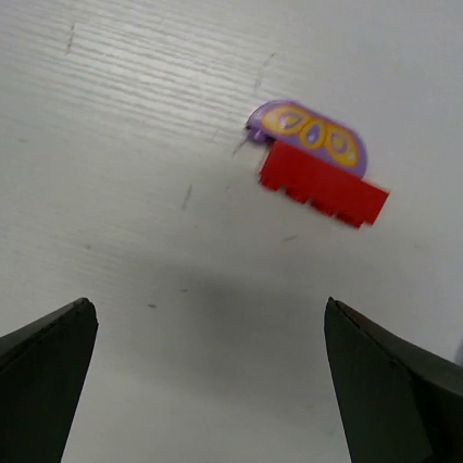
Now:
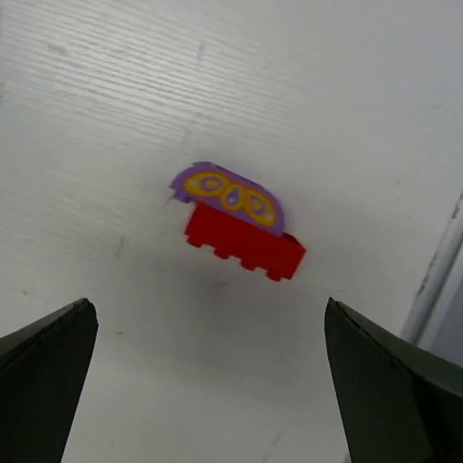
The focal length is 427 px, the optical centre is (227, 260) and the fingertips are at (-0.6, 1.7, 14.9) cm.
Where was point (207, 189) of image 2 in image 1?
[285, 126]
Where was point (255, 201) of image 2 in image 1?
[337, 139]
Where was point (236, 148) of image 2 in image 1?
[310, 91]
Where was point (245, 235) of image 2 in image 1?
[324, 176]
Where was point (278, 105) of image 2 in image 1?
[356, 45]
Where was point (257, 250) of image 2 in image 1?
[336, 193]
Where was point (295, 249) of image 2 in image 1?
[377, 192]
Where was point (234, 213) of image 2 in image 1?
[313, 152]
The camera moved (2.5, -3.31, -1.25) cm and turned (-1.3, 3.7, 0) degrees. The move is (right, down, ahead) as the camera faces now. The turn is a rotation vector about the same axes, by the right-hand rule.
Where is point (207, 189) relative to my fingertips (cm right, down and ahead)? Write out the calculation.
In image 1: (285, 126)
Lens distortion: small
With the camera's turn undone = (285, 126) rotated by (1.3, -3.7, 0) degrees = (257, 116)
Shift in y = 116 − 189 = -73 px
Pixels from centre = 116 − 260 = -144 px
Depth = (focal length × move down − pixels from centre × move ahead) ÷ shift = (427 × (-3.31) − (-144) × (-1.25)) ÷ (-73) = (-1413.37 − 180) ÷ (-73) = -1593.37 ÷ (-73) = 21.8 cm
Right of the camera = (x − centre x) × depth ÷ focal length = (207 − 227) × 21.8 ÷ 427 = -1.0 cm
Down from the camera = (y − centre y) × depth ÷ focal length = (189 − 260) × 21.8 ÷ 427 = -3.6 cm
From the fingertips = (right, down, depth) − fingertips = (-1.0, -3.6, 21.8) − (-0.6, 1.7, 14.9) = (-0.4, -5.3, 6.9) cm
Between the fingers? no
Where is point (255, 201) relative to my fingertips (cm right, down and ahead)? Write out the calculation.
In image 1: (337, 139)
Lens distortion: small
With the camera's turn undone = (337, 139) rotated by (1.3, -3.7, 0) degrees = (309, 130)
Shift in y = 130 − 201 = -71 px
Pixels from centre = 130 − 260 = -130 px
Depth = (focal length × move down − pixels from centre × move ahead) ÷ shift = (427 × (-3.31) − (-130) × (-1.25)) ÷ (-71) = (-1413.37 − 162.5) ÷ (-71) = -1575.87 ÷ (-71) = 22.2 cm
Right of the camera = (x − centre x) × depth ÷ focal length = (255 − 227) × 22.2 ÷ 427 = 1.5 cm
Down from the camera = (y − centre y) × depth ÷ focal length = (201 − 260) × 22.2 ÷ 427 = -3.1 cm
From the fingertips = (right, down, depth) − fingertips = (1.5, -3.1, 22.2) − (-0.6, 1.7, 14.9) = (2.1, -4.8, 7.3) cm
Between the fingers? no
